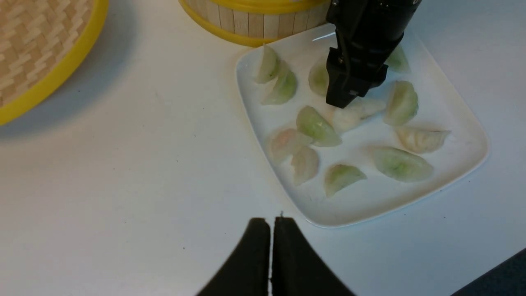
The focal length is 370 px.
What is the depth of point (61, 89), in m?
0.436
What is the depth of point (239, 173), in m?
0.402
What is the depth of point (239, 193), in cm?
39.4
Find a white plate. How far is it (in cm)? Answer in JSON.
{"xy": [377, 195], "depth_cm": 39.3}
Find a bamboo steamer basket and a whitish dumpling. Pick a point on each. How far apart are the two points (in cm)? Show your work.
Bamboo steamer basket: at (251, 23), depth ≈ 43.0 cm
Whitish dumpling: at (421, 141), depth ≈ 40.5 cm
Offset across the image ≈ 23.1 cm
Depth offset = 43.0 - 40.5 = 2.5 cm
Total distance = √(offset across the image² + depth offset²) = √(23.1² + 2.5²) = 23.2 cm
